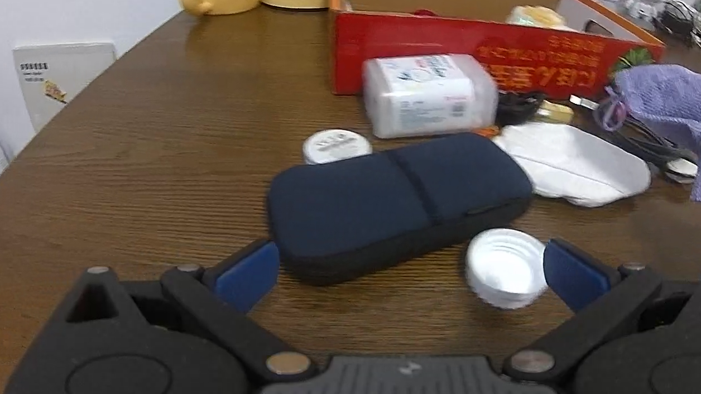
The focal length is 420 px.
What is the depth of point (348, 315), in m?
0.173
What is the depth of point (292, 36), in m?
0.450
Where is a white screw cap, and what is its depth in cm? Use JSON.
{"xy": [505, 278], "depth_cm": 18.6}
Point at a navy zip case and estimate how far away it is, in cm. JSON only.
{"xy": [396, 198], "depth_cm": 19.8}
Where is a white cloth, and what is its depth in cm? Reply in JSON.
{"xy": [577, 164], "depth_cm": 26.6}
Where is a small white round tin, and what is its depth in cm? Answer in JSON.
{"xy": [337, 147], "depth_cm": 26.2}
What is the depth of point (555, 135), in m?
0.295
